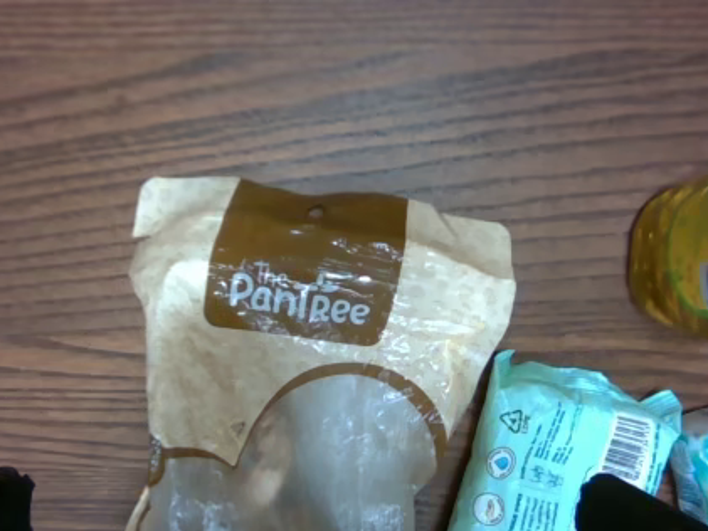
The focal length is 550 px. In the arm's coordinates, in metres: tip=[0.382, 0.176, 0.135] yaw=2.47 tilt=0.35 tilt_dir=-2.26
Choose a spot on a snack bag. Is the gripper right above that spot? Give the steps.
Snack bag: at (328, 299)
Going straight down, the gripper lands at: (317, 367)
Gap right in the picture ≈ 0.004 m
Gap up in the picture ≈ 0.027 m
Picture right, in the arm's axes = (cos(yaw), sin(yaw)) = (cos(2.47), sin(2.47)) = (-0.783, 0.622)
Picture up, in the arm's axes = (-sin(yaw), cos(yaw)) = (-0.622, -0.783)
Move = gap right × picture right + gap up × picture up = 0.004 × (-0.783, 0.622) + 0.027 × (-0.622, -0.783) = (-0.020, -0.019) m
New position = tip + move = (0.382, 0.176) + (-0.020, -0.019) = (0.362, 0.157) m
Length of the move = √((-0.020)² + (-0.019)²) = 0.028 m
Lined up (within 0.02 m)? 0.028 ≥ 0.02, so no
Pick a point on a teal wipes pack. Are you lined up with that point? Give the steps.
Teal wipes pack: at (567, 429)
Going straight down, the gripper lands at: (317, 367)
Gap right in the picture ≈ 0.100 m
Gap up in the picture ≈ -0.026 m
Picture right, in the arm's axes = (cos(yaw), sin(yaw)) = (cos(2.47), sin(2.47)) = (-0.783, 0.622)
Picture up, in the arm's axes = (-sin(yaw), cos(yaw)) = (-0.622, -0.783)
Move = gap right × picture right + gap up × picture up = 0.100 × (-0.783, 0.622) + (-0.026) × (-0.622, -0.783) = (-0.062, 0.083) m
New position = tip + move = (0.382, 0.176) + (-0.062, 0.083) = (0.320, 0.259) m
Length of the move = √((-0.062)² + 0.083²) = 0.104 m
Lined up (within 0.02 m)? 0.104 ≥ 0.02, so no
